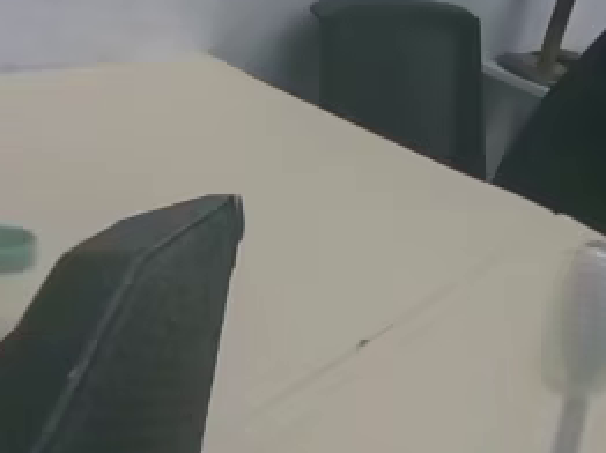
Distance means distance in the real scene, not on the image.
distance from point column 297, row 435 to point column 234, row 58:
27.4in
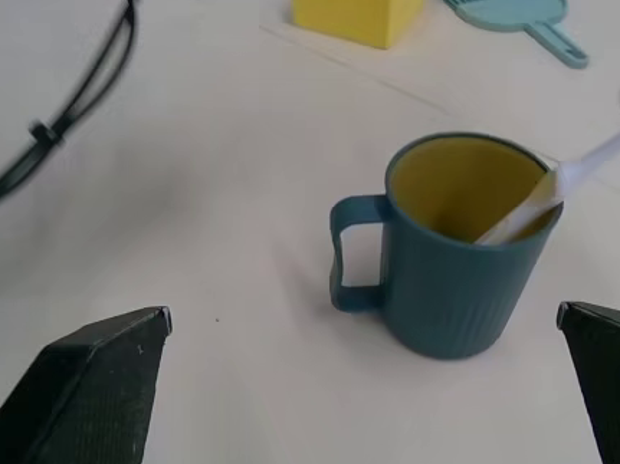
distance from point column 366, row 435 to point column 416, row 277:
3.2in
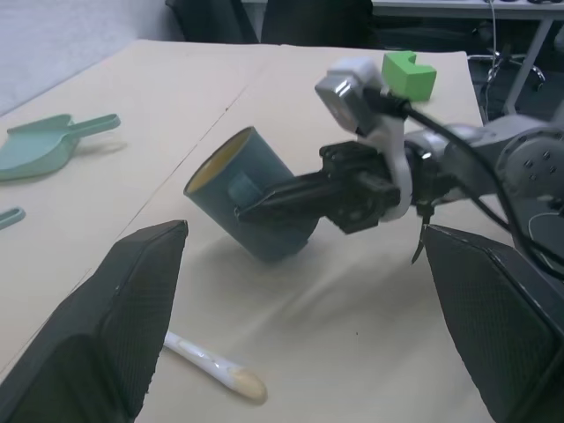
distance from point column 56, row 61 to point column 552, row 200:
35.2in
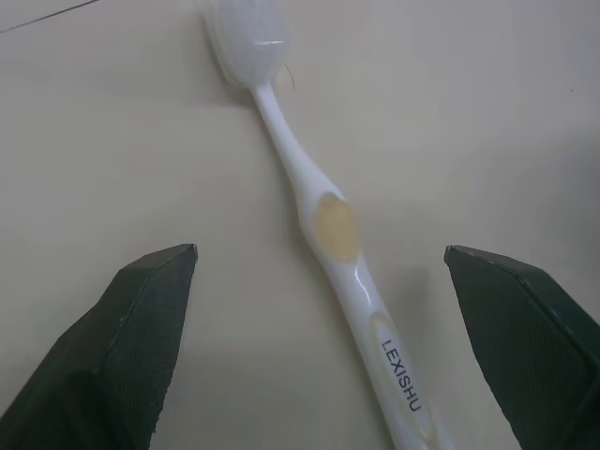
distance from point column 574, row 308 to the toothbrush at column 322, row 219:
2.3in
